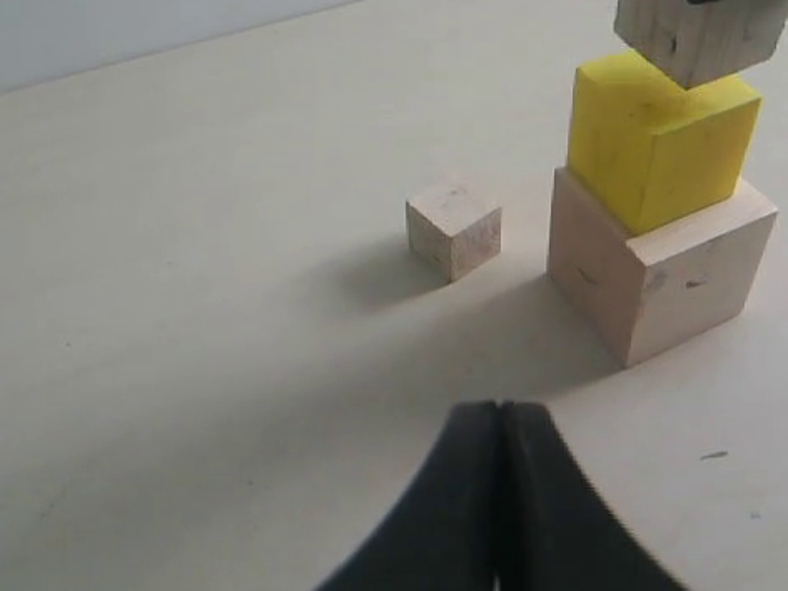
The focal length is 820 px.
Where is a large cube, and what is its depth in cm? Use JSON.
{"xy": [660, 267], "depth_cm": 38.0}
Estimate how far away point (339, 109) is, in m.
0.59
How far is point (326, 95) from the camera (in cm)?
60.0
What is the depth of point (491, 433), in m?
0.10
